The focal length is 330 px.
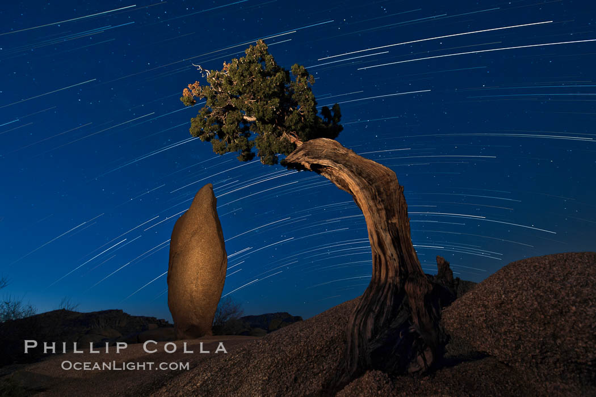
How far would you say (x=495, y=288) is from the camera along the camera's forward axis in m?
7.33

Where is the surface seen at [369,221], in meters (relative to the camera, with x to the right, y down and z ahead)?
(1.77, 0.57, 8.11)

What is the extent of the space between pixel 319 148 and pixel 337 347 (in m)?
5.08

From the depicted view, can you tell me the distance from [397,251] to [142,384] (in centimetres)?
673

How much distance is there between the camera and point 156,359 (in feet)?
33.5

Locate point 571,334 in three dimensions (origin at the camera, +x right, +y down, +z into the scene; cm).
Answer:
(475, 237, 571)

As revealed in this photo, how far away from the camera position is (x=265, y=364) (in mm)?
7020

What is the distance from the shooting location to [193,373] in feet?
24.6

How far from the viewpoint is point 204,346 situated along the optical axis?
36.2 ft

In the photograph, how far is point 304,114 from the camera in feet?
34.3

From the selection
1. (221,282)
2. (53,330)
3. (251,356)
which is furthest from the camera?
(53,330)

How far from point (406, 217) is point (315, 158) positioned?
2.81m

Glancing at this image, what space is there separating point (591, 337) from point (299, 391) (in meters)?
5.13

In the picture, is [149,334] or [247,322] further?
[247,322]

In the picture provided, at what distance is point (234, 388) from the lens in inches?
267

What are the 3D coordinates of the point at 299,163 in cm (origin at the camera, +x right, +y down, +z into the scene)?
(6, -101, 936)

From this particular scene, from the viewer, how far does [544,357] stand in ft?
18.9

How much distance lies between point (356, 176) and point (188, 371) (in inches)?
245

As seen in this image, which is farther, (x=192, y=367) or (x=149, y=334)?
(x=149, y=334)

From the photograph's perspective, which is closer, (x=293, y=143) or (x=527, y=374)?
(x=527, y=374)

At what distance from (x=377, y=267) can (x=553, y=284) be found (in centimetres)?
352

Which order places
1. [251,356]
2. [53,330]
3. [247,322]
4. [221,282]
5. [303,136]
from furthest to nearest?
1. [247,322]
2. [53,330]
3. [221,282]
4. [303,136]
5. [251,356]

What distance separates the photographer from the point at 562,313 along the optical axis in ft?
19.9
